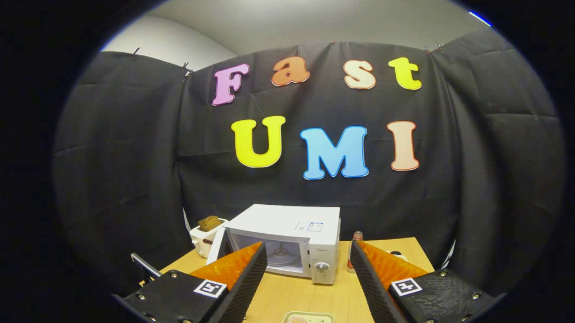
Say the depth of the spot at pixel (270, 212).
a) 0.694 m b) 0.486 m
a

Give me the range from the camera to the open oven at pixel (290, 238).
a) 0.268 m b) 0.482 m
b

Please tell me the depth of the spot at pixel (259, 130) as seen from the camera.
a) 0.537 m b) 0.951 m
b

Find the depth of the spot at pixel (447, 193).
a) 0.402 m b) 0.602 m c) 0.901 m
b

